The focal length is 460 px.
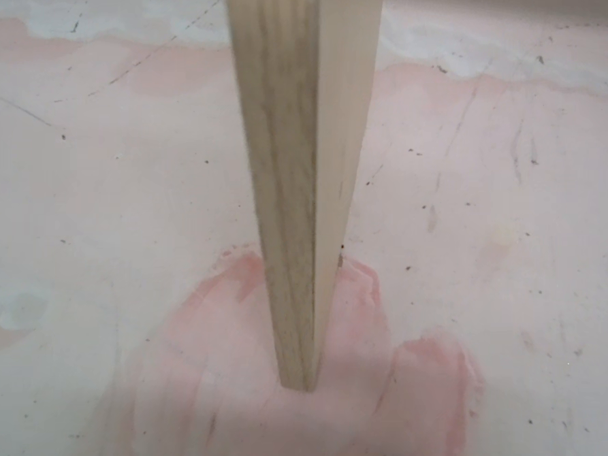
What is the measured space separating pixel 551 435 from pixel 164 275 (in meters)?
0.14

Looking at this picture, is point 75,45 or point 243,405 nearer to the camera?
point 243,405

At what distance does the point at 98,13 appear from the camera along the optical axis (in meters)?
0.28

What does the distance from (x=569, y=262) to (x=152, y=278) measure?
160 millimetres

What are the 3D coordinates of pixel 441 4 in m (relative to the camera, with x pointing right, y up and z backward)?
(0.084, 0.126, -0.275)

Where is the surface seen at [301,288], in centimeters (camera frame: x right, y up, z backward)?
(0.0, -1.3, -10.2)

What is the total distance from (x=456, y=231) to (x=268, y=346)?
0.283ft

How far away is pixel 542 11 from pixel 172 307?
0.26 m

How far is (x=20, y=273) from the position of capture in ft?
0.58

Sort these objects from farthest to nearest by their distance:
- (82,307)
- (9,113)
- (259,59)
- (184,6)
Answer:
1. (184,6)
2. (9,113)
3. (82,307)
4. (259,59)

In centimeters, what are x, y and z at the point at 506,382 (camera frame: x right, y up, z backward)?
(6.8, -4.8, -14.7)

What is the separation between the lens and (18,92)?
0.780ft

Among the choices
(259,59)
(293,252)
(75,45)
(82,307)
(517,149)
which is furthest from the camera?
(75,45)

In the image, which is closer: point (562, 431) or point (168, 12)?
point (562, 431)

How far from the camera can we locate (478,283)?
16.8 centimetres

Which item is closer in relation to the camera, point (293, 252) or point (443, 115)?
point (293, 252)

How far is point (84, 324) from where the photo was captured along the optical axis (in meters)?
0.17

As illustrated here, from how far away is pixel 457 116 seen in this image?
22.0cm

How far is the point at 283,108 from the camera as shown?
68 mm

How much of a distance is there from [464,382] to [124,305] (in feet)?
0.40

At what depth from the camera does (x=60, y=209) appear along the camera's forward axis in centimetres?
19.4

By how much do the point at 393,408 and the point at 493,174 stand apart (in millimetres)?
109

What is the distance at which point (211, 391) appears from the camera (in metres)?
0.15
